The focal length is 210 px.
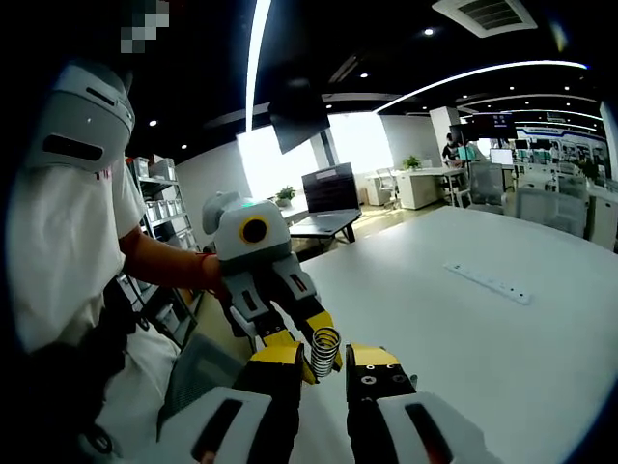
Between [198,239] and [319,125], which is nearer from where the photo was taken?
[319,125]

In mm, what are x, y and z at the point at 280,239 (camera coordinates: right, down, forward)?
(-38, -7, 197)

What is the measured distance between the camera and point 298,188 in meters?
4.147

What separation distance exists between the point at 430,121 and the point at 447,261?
237.15 inches

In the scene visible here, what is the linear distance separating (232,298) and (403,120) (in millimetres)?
5787

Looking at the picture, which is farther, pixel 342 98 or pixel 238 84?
pixel 342 98

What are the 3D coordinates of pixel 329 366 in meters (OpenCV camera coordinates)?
(0.007, 0.084, 0.125)

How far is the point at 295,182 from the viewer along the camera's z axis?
4111mm

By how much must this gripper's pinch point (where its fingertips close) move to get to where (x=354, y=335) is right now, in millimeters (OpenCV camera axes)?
(72, 130, 277)

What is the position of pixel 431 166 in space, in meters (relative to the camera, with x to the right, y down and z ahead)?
(2.628, -1.863, 4.026)

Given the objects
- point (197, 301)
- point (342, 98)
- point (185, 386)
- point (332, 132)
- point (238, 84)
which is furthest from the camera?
point (332, 132)

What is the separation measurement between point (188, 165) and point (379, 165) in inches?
169.83

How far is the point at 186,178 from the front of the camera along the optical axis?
339.5cm

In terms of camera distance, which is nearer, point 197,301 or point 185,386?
point 185,386

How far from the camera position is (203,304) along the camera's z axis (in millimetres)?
2174

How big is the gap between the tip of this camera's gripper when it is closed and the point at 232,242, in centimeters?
11.6

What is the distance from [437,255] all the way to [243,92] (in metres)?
3.464

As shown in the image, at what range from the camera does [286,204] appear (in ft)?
10.175

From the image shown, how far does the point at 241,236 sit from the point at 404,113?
5.979 metres

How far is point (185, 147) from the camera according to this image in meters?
3.226

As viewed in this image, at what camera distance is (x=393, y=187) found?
4.021m

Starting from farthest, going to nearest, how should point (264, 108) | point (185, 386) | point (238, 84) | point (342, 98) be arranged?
point (342, 98) > point (264, 108) > point (238, 84) > point (185, 386)

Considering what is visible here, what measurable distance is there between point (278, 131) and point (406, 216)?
3027mm

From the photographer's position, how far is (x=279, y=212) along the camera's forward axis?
18.8 cm

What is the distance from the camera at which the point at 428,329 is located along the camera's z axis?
1.154 feet

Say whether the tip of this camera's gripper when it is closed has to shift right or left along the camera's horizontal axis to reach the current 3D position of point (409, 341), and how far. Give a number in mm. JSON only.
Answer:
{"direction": "right", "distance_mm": 173}

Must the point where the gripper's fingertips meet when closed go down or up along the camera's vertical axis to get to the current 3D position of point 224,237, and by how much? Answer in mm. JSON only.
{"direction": "up", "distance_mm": 70}
